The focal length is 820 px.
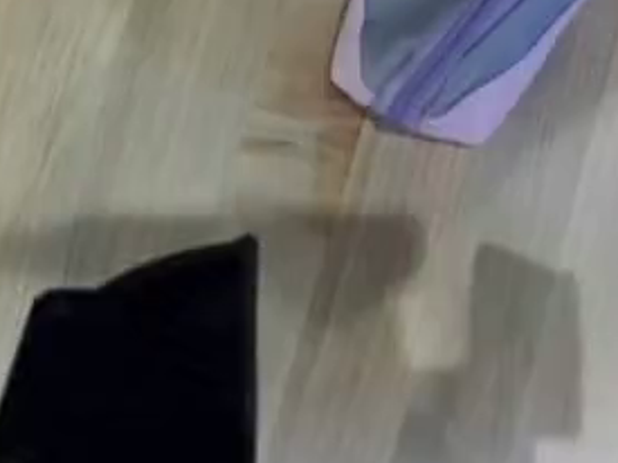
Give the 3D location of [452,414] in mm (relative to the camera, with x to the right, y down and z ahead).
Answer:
(57, 72, 331)

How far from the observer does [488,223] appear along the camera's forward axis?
1.108 feet

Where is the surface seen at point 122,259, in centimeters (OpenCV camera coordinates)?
(-7.5, 1.1, 32.5)

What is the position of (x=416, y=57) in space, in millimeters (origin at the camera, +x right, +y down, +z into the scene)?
(37, -60, 280)

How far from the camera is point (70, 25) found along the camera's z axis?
0.329 meters

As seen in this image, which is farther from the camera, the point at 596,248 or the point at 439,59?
the point at 596,248

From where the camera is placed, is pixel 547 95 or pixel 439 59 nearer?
pixel 439 59

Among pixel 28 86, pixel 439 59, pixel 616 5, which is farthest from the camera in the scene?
pixel 616 5

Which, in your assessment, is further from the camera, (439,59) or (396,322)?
(396,322)

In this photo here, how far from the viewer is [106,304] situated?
161mm

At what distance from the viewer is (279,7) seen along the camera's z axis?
33.7cm

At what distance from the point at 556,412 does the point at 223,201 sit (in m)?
0.157

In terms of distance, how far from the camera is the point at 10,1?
328 mm

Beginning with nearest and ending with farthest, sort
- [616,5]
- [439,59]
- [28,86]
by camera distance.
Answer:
[439,59] < [28,86] < [616,5]

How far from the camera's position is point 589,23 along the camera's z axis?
0.346 meters

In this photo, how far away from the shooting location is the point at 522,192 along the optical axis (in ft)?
1.114

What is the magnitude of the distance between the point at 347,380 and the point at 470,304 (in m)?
0.058

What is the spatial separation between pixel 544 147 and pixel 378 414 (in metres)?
0.128

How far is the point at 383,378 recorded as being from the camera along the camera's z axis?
0.330m

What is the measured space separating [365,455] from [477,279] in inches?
3.26

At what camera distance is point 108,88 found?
0.329m

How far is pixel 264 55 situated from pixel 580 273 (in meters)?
0.156

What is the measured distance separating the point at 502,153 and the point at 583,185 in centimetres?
3.5
